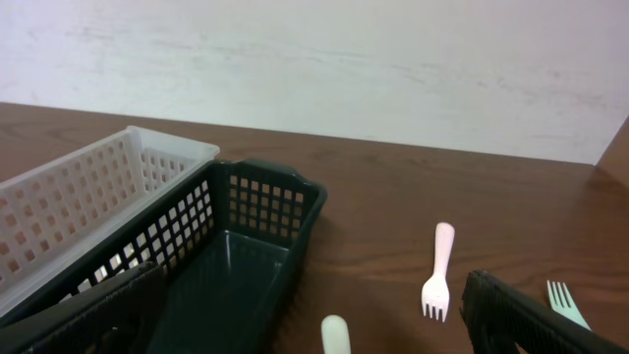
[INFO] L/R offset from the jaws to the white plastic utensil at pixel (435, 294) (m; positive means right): 0.12
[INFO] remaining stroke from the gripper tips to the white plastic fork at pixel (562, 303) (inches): 6
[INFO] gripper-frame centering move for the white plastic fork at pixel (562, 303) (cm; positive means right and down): 25, 18
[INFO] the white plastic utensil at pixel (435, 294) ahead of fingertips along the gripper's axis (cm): 16
